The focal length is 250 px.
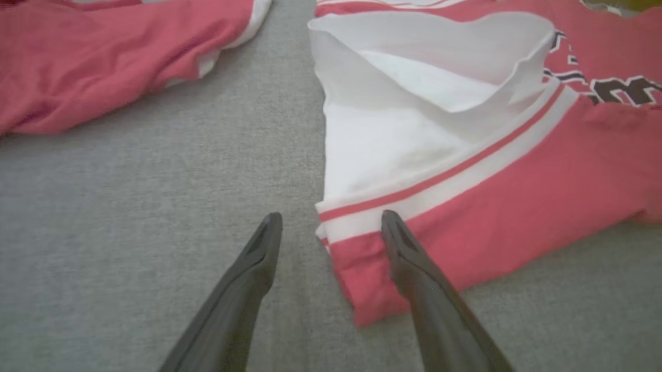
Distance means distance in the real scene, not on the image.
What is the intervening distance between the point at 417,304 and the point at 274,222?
0.180ft

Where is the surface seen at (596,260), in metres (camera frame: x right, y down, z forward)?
(0.126, 0.030, 0.114)

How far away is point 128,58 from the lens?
13.5cm

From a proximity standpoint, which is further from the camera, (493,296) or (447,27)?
(447,27)

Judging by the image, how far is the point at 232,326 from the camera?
2.41 inches

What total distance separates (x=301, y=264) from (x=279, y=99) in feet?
0.321

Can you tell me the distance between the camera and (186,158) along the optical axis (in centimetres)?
12.5

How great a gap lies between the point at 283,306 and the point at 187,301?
3.7 cm

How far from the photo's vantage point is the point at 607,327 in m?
0.102

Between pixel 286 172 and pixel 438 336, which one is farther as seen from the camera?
pixel 286 172

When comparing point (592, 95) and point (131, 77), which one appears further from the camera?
point (592, 95)

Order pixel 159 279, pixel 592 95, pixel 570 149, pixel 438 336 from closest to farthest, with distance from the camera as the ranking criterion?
1. pixel 438 336
2. pixel 159 279
3. pixel 570 149
4. pixel 592 95

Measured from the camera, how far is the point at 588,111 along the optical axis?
13.0 cm

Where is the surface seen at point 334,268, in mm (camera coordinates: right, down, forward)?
(1, 29, 104)

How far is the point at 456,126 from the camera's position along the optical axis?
12.4 centimetres

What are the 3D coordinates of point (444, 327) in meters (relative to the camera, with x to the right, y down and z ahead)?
(0.027, 0.032, 0.060)

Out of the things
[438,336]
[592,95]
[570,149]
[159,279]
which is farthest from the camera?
[592,95]

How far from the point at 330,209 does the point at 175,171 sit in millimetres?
79

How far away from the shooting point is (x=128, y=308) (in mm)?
94

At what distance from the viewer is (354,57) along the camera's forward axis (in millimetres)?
133

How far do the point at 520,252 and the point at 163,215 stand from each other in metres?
0.155

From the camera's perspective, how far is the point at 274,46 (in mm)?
177

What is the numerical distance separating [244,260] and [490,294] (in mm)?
101
